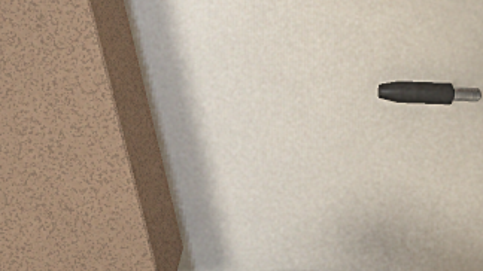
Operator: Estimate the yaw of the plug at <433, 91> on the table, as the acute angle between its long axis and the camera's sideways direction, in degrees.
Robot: About 2°.
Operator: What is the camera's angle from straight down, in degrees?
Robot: About 14°.
